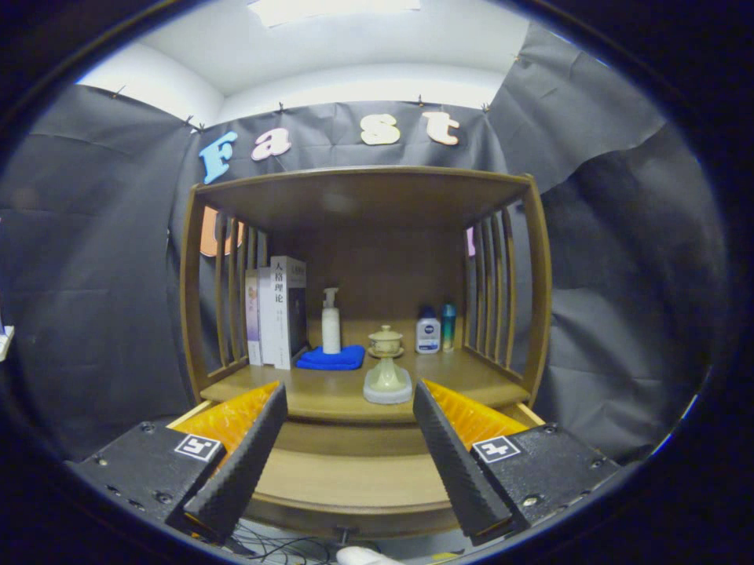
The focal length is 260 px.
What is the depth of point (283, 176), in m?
0.349
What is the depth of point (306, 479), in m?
0.275
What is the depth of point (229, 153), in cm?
111.6
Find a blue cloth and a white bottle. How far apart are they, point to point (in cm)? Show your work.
Blue cloth: at (347, 359), depth ≈ 53.3 cm
White bottle: at (330, 312), depth ≈ 64.1 cm
Difference in the image plane ≈ 11.7 cm
Depth difference = 64.1 - 53.3 = 10.8 cm
Distance = sqrt(difference in the image plane^2 + depth difference^2) = sqrt(11.7^2 + 10.8^2) = 15.9 cm
